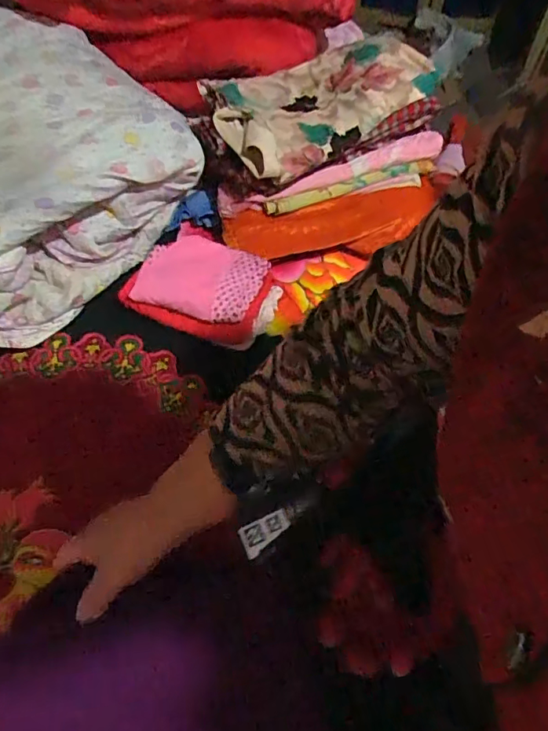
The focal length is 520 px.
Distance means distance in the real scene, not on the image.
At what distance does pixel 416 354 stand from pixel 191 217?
1.863ft

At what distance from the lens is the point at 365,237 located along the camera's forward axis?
2.443ft

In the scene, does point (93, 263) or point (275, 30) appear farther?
point (275, 30)

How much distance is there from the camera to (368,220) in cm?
74.4

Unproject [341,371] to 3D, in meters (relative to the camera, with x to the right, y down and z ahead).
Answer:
(0.046, 0.004, 0.352)

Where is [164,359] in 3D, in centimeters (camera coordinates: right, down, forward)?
(-14.4, -0.8, 68.1)

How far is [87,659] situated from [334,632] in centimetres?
25.5

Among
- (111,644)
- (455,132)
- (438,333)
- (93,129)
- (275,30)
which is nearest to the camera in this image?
(438,333)

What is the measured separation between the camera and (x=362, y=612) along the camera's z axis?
1.800 ft

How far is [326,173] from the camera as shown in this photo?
727 millimetres

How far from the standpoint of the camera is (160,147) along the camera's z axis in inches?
26.16

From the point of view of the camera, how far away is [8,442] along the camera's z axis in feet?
2.105

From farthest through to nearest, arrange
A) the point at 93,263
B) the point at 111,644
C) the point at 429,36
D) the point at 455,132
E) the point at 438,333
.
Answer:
the point at 429,36
the point at 455,132
the point at 93,263
the point at 111,644
the point at 438,333

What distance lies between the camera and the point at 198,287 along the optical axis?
0.672 m

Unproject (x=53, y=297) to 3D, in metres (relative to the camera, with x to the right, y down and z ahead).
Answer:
(-0.300, -0.092, 0.705)

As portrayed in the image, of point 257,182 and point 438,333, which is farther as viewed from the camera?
point 257,182

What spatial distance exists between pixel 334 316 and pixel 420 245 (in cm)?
8.7

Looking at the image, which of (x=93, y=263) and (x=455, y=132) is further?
(x=455, y=132)

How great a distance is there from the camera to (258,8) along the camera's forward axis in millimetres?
746

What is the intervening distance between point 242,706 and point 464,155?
3.260ft

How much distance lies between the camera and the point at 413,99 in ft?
2.314

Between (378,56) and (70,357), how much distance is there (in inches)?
23.45

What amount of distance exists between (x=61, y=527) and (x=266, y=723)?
297mm
